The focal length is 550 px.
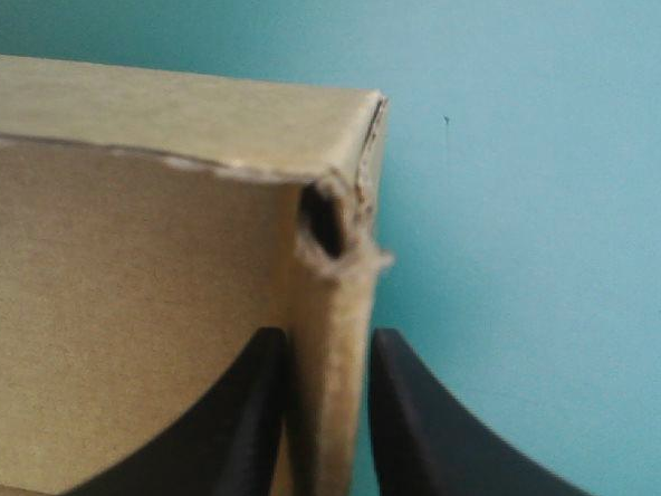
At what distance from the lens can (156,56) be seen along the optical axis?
0.734 ft

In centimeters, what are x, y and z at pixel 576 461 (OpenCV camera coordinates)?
(9.2, 8.0, 21.4)

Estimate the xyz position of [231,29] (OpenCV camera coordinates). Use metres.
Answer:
(-0.040, -0.088, 0.219)

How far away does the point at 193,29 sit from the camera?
0.726ft

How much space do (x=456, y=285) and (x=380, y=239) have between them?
1.33 inches

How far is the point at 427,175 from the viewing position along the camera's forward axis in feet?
0.699

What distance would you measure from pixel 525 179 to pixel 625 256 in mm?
46

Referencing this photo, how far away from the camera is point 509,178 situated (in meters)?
0.210

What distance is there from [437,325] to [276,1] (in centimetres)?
14.3

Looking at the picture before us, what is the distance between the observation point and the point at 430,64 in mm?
211

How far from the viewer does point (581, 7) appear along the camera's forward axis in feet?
0.674

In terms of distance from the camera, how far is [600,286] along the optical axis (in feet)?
0.689

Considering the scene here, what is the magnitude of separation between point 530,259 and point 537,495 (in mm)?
157

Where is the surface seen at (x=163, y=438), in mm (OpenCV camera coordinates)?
(-23, 26, 78)

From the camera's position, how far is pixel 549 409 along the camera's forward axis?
21.4 centimetres

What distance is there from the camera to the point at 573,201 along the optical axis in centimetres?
20.9

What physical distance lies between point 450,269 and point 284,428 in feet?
0.373

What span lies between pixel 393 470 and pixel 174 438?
3.9 cm
